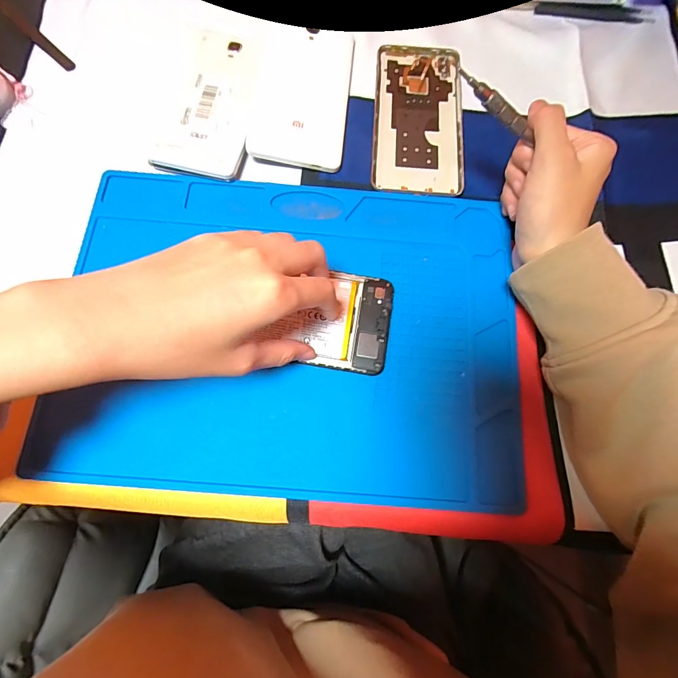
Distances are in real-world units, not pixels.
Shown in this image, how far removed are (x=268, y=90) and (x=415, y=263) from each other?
19.0cm

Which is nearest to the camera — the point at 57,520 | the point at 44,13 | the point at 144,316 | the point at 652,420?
the point at 144,316

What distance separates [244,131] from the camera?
0.950 ft

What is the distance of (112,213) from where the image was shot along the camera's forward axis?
0.278 meters

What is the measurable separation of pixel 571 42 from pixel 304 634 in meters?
0.570

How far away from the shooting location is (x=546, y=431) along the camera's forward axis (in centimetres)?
24.8

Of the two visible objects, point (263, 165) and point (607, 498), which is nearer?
point (607, 498)

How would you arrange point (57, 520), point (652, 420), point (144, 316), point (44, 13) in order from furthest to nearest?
1. point (57, 520)
2. point (44, 13)
3. point (652, 420)
4. point (144, 316)

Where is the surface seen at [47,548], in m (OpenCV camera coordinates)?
(-0.314, 0.226, 0.394)

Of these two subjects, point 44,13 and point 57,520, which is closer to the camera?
point 44,13

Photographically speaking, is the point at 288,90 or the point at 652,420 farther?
the point at 288,90

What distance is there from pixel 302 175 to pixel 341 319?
130 millimetres

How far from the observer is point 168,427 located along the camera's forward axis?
0.788 ft

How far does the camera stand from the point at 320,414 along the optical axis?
24.6 cm

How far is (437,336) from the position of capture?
0.264m

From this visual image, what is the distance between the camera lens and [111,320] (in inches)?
6.08

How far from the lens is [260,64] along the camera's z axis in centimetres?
31.0

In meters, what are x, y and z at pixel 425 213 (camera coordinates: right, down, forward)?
(0.069, -0.099, 0.289)

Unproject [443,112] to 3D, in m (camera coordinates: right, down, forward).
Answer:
(0.090, -0.196, 0.316)

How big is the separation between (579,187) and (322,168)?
0.181 m

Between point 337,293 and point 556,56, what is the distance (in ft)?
0.994

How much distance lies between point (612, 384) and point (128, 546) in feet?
1.753

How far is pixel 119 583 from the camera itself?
1.432 ft
